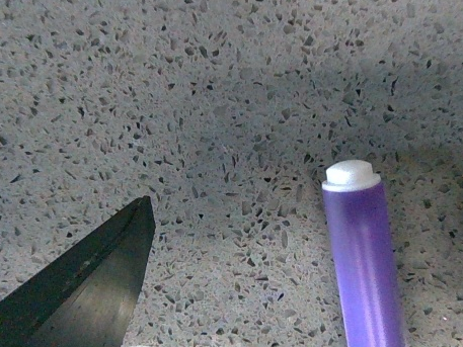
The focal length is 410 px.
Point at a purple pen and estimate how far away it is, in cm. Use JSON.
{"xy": [352, 189], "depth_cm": 10.0}
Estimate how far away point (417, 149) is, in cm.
10.7
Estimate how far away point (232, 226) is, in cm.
11.3
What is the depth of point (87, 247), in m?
0.08
